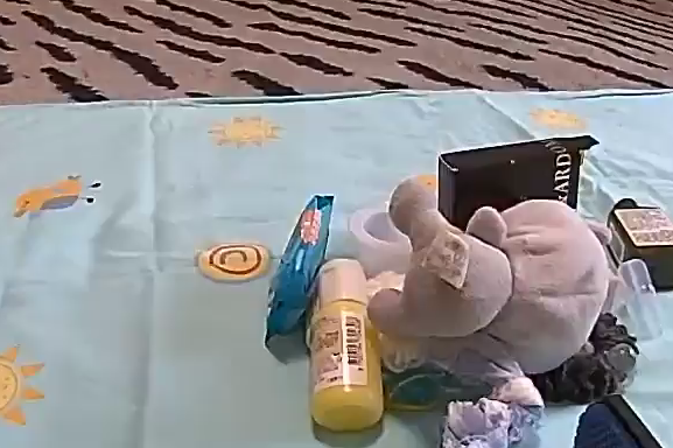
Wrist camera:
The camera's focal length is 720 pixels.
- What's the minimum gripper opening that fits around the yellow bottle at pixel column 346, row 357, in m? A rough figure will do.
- 0.03 m
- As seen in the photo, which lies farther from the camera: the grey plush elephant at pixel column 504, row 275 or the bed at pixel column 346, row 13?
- The bed
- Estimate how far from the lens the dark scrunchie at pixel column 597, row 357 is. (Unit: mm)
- 320 mm
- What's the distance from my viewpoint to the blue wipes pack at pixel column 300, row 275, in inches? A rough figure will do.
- 13 in
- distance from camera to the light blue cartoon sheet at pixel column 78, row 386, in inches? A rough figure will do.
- 13 in
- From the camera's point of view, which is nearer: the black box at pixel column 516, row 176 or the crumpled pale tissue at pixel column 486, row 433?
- The crumpled pale tissue
